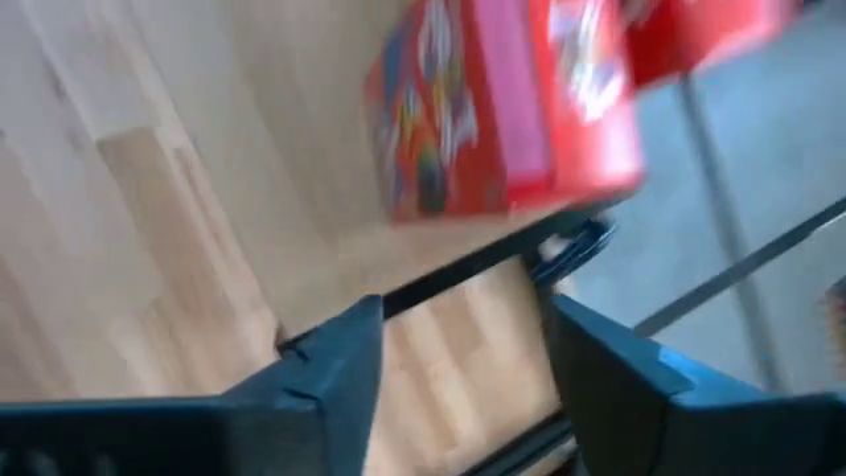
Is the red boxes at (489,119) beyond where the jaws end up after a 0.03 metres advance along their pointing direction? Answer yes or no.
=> No
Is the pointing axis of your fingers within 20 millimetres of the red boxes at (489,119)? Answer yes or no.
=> No
